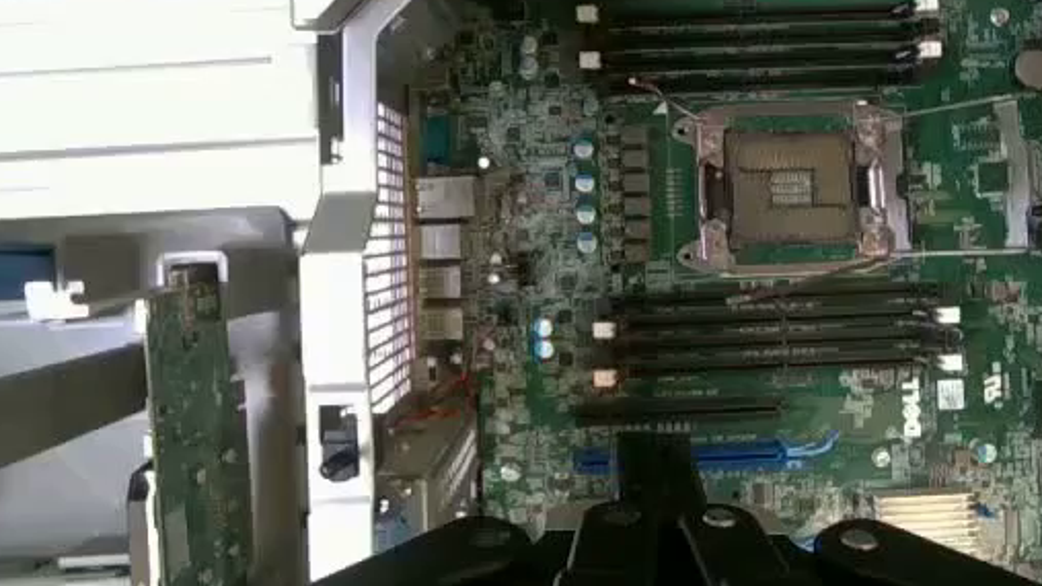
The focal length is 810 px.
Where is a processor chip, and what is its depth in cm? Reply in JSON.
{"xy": [790, 179], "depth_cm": 36.0}
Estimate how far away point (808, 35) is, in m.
0.36
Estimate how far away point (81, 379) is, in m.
0.32
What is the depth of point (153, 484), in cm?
30.3
